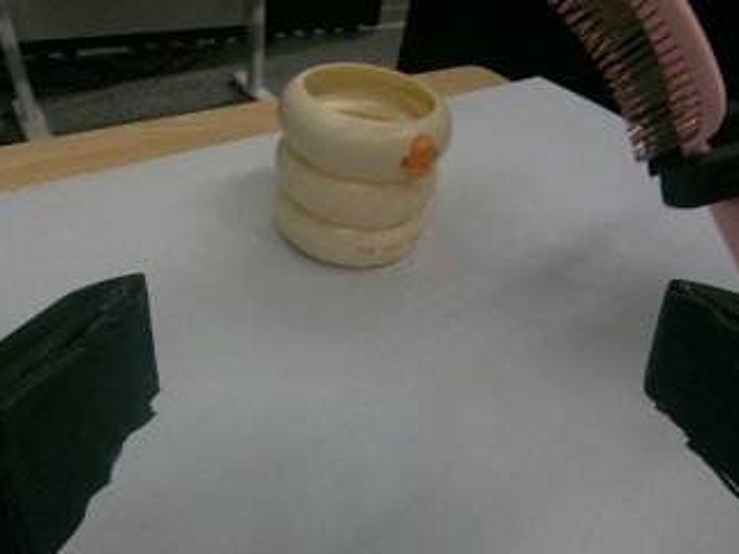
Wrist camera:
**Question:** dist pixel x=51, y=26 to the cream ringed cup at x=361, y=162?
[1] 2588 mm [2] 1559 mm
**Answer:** 2

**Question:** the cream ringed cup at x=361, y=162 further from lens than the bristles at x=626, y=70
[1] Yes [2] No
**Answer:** 1

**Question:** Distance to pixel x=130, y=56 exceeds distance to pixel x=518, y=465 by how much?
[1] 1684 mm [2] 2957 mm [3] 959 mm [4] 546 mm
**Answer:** 1

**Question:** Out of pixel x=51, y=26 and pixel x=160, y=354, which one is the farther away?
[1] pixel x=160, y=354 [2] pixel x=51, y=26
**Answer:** 2

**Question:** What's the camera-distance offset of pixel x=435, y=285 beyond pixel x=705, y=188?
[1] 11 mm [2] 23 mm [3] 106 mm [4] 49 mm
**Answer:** 3

